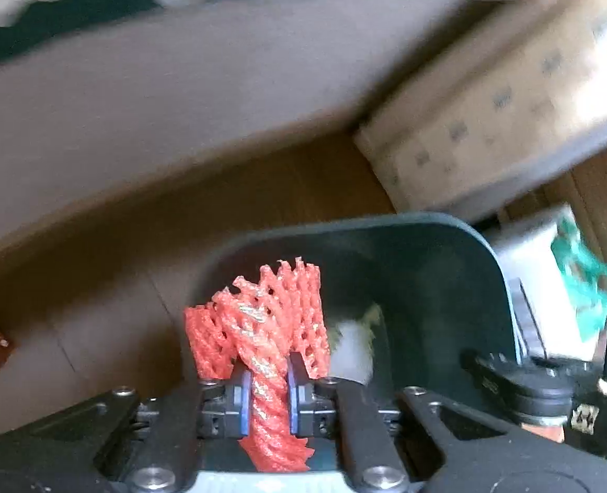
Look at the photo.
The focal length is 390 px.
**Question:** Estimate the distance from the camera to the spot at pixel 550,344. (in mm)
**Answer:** 441

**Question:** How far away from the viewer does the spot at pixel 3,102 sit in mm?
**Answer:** 181

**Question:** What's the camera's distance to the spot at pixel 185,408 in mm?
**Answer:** 82

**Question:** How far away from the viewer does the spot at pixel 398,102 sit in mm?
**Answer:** 473

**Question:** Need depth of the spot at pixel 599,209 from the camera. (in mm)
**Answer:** 496

